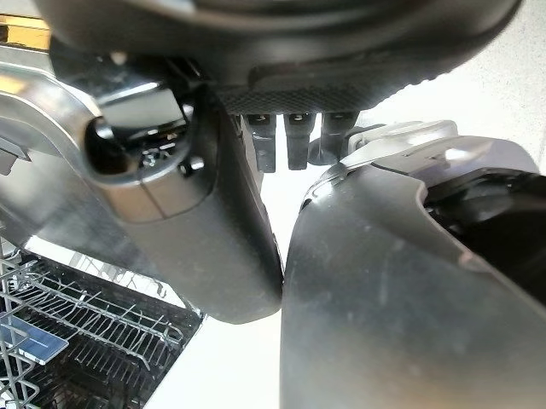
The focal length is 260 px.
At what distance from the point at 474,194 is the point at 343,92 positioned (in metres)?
0.05

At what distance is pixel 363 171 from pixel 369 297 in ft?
0.21

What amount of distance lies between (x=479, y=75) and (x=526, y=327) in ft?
2.50

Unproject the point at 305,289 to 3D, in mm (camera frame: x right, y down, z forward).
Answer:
(9, 21, 72)

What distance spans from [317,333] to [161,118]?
59 mm

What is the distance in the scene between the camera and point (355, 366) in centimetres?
5.3

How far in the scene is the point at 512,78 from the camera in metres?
0.57

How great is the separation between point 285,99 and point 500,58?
768 millimetres

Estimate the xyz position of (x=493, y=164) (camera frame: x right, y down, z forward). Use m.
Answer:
(0.074, -0.016, 0.086)

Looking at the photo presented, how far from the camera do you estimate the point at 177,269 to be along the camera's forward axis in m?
0.07

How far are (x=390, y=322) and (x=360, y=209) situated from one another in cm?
3.7

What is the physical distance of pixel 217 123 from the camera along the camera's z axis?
0.06 meters

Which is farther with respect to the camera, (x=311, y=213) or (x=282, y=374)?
(x=311, y=213)

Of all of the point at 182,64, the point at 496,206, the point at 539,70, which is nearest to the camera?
the point at 182,64

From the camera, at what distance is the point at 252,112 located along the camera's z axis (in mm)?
82

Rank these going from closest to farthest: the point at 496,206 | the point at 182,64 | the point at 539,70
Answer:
the point at 182,64 < the point at 496,206 < the point at 539,70

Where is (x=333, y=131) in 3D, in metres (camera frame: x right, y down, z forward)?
(0.031, -0.042, 0.134)

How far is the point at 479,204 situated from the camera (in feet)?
0.26

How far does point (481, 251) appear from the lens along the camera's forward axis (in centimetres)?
6.3

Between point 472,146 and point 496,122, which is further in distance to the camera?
point 496,122

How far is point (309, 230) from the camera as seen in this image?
8.7 cm

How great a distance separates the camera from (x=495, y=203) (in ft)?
0.25
